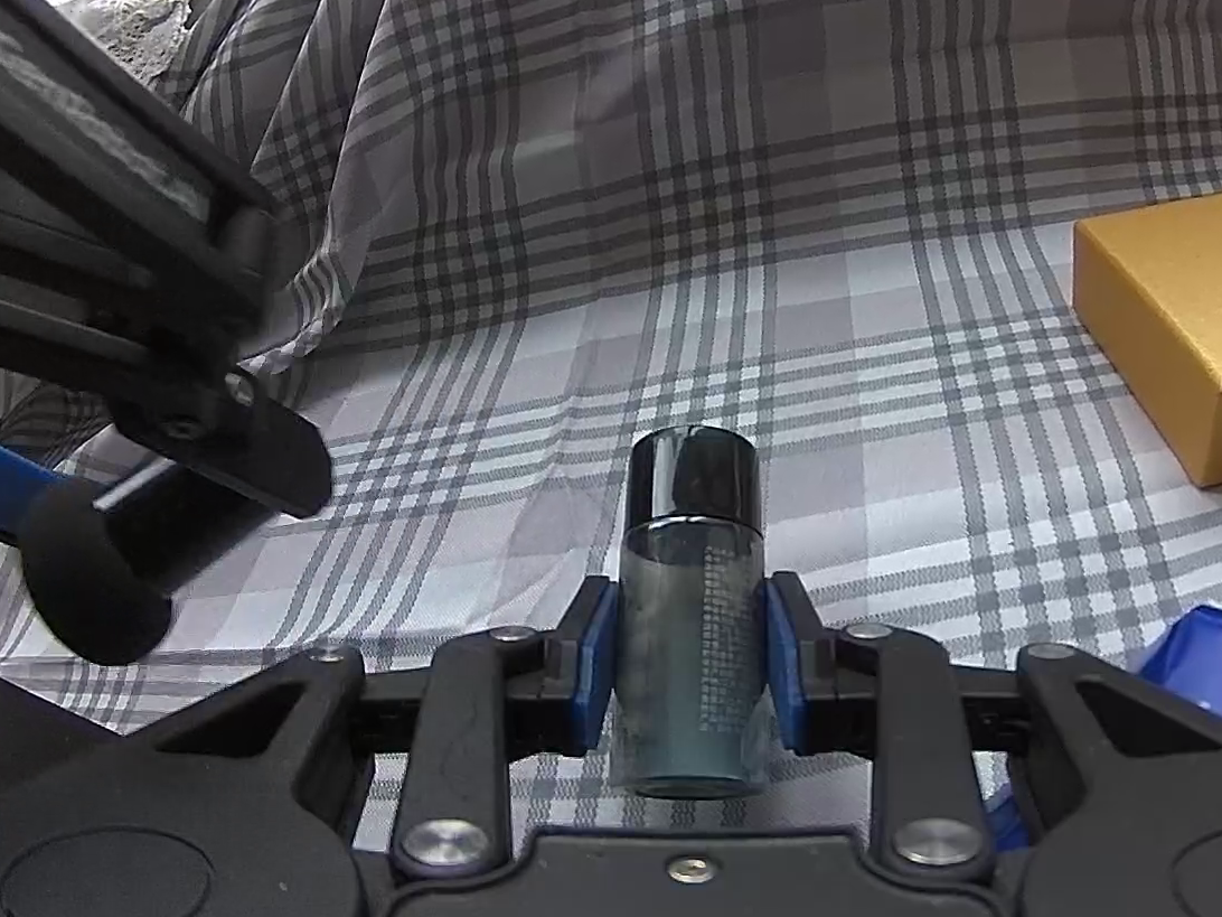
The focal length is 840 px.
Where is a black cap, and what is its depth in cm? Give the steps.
Location: (691, 467)
Opposite edges: (629, 476), (758, 479)
Apparent span = √((758 − 629)² + (479 − 476)²) = 129 px
Actual span ≈ 2.2 cm
Depth = focal length × actual span ÷ apparent span = 840 × 2.2 ÷ 129 = 14.3 cm
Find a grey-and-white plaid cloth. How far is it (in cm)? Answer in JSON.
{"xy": [729, 83], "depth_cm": 29.5}
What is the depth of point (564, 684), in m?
0.096
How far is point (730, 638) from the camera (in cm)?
12.4
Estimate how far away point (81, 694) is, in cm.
21.5
